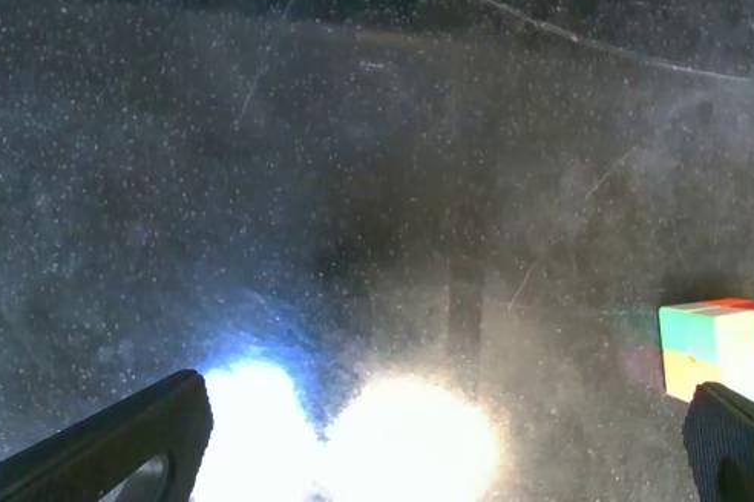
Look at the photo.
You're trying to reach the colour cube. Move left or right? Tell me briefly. The colour cube? right.
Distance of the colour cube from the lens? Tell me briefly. Its depth is about 0.246m.
